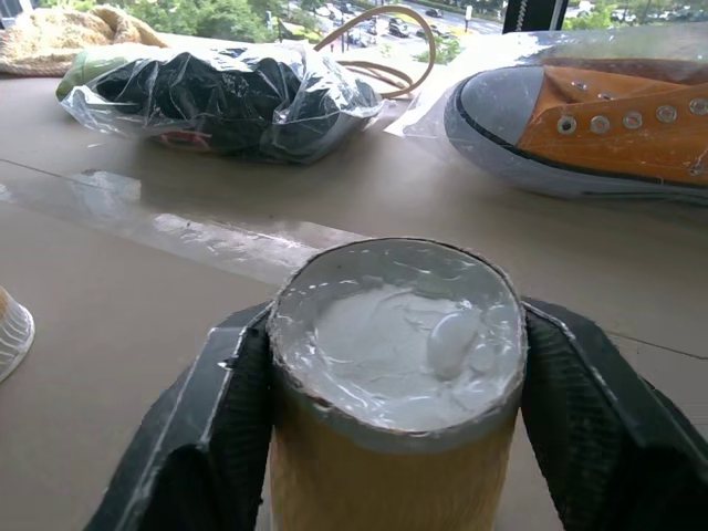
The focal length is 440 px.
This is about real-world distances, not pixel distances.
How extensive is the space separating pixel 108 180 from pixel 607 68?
1.062 feet

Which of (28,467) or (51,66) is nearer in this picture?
(28,467)

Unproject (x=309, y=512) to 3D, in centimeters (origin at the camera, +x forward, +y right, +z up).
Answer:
(8.4, -0.7, -4.8)

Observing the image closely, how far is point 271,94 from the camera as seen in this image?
288 mm

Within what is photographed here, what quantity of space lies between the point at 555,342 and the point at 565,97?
224mm

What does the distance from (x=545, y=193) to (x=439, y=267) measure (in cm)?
18.3

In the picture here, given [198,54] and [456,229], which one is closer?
[456,229]

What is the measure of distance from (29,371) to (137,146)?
0.23m

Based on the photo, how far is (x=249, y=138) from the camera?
30.6cm

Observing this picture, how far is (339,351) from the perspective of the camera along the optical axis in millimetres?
83

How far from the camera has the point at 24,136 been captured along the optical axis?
362 mm

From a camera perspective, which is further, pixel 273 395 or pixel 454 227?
pixel 454 227

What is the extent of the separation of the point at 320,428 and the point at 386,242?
0.05 m

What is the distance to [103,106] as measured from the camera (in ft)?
0.97

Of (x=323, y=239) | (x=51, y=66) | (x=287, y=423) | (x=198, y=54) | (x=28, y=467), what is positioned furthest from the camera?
(x=51, y=66)

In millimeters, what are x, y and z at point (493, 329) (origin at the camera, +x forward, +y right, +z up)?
(85, 29, -12)

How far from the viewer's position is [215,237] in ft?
0.77

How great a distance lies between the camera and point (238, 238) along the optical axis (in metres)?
0.23

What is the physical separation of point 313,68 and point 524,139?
145mm

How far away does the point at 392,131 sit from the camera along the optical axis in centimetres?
32.5

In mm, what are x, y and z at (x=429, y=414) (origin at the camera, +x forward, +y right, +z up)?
(71, 14, -24)

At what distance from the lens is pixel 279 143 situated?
0.972ft

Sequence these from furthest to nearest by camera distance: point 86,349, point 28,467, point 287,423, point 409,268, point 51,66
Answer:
point 51,66, point 86,349, point 28,467, point 409,268, point 287,423
